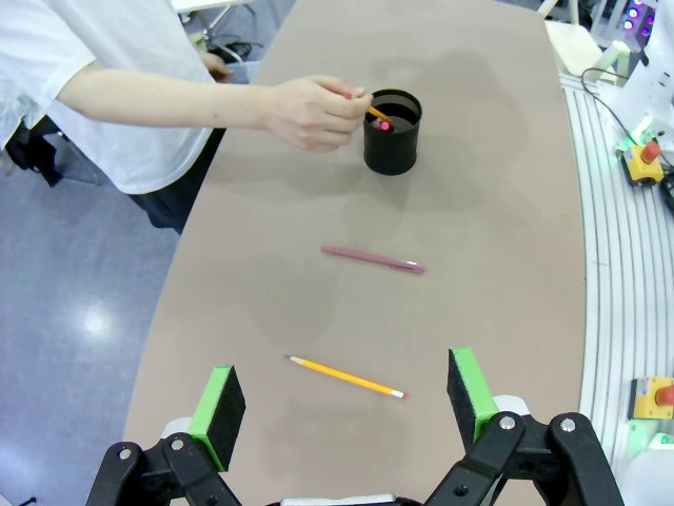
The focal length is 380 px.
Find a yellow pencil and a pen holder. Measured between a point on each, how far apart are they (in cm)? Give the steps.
Yellow pencil: at (310, 364), depth ≈ 46.5 cm
Pen holder: at (390, 148), depth ≈ 50.1 cm
Offset across the image ≈ 30.1 cm
Depth offset = 50.1 − 46.5 = 3.6 cm
Total distance = √(offset across the image² + depth offset²) = √(30.1² + 3.6²) = 30.3 cm
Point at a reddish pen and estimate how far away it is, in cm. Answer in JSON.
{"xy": [413, 268], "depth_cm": 50.3}
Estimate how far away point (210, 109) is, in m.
0.428
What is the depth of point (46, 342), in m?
1.519
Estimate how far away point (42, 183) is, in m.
1.919
